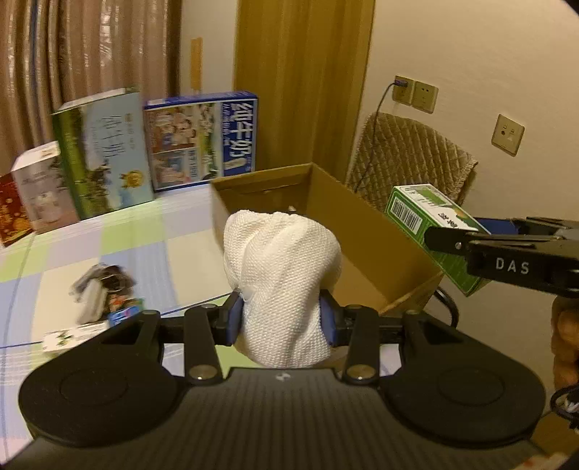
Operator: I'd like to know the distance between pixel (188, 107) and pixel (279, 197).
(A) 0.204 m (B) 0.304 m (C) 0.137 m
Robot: (B) 0.304 m
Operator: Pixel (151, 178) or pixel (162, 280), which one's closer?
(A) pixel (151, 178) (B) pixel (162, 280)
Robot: (B) pixel (162, 280)
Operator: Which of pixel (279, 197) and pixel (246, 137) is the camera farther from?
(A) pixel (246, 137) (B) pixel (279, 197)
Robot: (A) pixel (246, 137)
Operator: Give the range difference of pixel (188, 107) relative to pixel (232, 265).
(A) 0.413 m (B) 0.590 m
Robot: (A) 0.413 m
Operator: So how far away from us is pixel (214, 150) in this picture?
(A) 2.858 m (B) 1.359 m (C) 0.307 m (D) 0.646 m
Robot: (D) 0.646 m
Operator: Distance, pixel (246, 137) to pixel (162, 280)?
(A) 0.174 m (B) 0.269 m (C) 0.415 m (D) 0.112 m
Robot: (C) 0.415 m
